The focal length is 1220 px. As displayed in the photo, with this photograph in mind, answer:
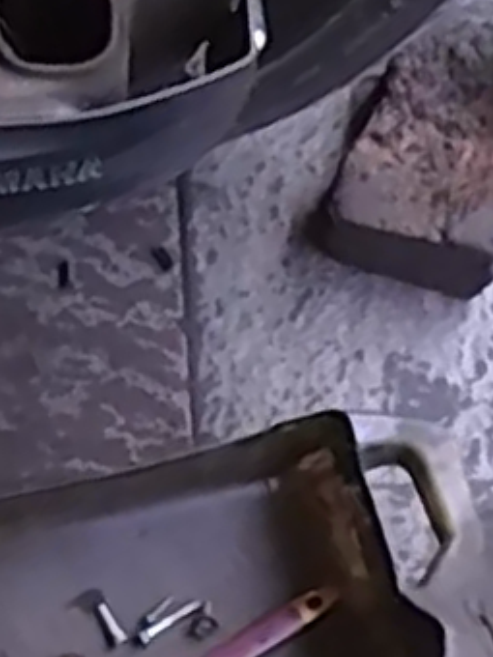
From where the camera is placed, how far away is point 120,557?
68.9 centimetres

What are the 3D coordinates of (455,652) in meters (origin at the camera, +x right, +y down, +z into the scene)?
(0.101, 0.157, 0.591)

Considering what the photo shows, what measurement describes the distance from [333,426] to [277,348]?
0.353 feet

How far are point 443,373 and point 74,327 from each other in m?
0.231

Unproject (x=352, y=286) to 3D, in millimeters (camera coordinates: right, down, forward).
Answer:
(67, -25, 786)

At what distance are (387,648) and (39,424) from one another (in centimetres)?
24.5

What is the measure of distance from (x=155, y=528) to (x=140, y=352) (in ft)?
0.397

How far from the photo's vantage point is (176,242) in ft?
2.615

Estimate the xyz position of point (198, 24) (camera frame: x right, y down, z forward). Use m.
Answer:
(-0.022, -0.136, 0.559)

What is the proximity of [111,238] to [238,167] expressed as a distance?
3.89 inches

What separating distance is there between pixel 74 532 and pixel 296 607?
0.134m

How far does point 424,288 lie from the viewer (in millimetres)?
785

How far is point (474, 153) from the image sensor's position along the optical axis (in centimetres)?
79.9

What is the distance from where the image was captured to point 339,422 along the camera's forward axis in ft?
2.195

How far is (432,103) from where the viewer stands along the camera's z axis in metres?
0.812

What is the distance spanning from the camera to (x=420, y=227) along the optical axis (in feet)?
2.456

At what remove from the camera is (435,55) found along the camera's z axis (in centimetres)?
81.2

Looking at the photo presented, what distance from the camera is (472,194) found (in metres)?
0.772
